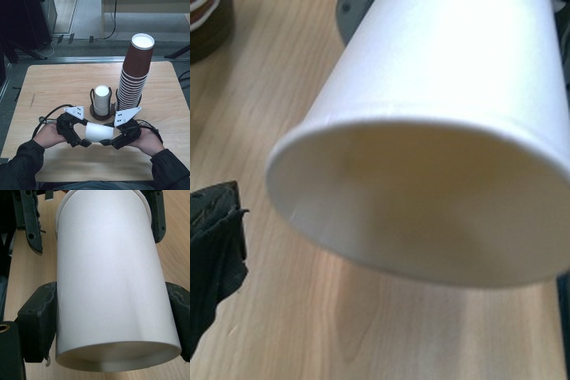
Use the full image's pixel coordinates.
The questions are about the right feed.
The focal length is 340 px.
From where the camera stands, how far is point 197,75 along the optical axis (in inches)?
8.14

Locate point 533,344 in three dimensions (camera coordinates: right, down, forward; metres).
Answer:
(0.086, 0.088, 0.196)

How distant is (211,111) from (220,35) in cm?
5.4

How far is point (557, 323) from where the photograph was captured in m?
0.206

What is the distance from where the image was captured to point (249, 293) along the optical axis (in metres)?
0.166

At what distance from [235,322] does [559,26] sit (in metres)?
0.174

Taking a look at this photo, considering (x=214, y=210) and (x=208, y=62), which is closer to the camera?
(x=214, y=210)

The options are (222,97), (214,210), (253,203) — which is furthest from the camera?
(222,97)

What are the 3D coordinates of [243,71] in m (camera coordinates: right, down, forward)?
(-0.088, -0.076, 0.217)

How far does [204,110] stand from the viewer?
0.653 ft

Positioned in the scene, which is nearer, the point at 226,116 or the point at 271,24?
the point at 226,116

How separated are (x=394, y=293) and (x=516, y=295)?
7.6cm

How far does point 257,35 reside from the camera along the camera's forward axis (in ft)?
0.762

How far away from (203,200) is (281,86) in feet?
0.536

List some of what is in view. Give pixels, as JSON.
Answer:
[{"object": "cup", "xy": [433, 159]}]

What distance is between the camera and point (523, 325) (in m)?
0.199

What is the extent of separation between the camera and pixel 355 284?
0.597 feet

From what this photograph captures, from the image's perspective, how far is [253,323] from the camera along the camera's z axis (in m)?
0.161
